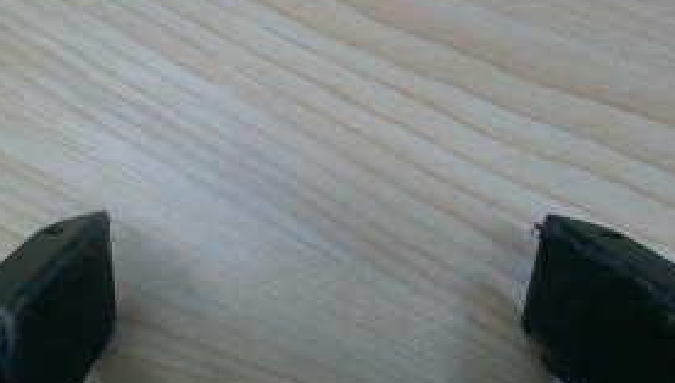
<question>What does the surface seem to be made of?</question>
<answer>It seems to be made of light wood or a wood-look laminate.</answer>
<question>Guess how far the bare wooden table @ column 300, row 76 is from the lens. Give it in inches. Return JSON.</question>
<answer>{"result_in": 5.2}</answer>
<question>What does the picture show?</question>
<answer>It shows a bare, light wood-grain surface with two dark gripper fingers at the lower corners.</answer>
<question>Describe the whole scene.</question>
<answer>The camera looks down at a pale surface with wood grain running diagonally across it. Two black gripper fingers reach in from the lower left and lower right corners. Nothing is lying between them.</answer>
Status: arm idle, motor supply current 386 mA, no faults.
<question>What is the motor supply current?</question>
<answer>386 mA</answer>
